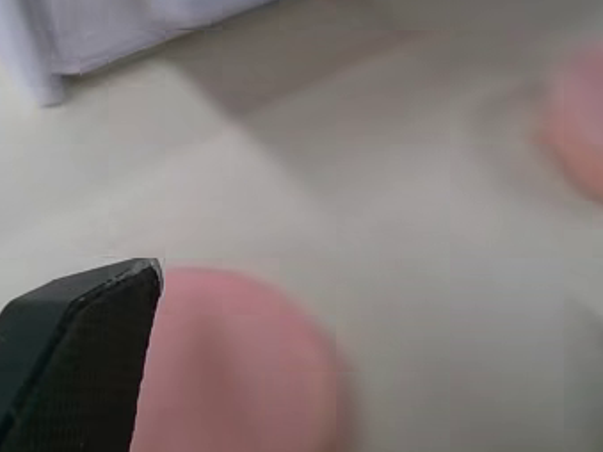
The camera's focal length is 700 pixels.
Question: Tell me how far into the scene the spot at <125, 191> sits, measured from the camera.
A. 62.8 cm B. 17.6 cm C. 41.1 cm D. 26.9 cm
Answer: B.

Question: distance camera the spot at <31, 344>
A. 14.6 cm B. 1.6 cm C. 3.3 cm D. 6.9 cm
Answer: D.

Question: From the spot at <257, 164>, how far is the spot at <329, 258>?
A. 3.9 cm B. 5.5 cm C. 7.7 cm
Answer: A.

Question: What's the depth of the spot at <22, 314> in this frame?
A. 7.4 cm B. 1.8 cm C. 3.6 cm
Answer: A.

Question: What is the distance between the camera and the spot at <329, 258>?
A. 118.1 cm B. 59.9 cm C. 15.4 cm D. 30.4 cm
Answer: C.

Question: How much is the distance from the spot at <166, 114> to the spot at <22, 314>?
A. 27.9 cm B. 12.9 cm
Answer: B.

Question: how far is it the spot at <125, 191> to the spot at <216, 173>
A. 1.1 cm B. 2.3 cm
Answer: B.

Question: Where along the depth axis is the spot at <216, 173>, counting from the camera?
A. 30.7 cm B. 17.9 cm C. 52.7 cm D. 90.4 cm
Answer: B.

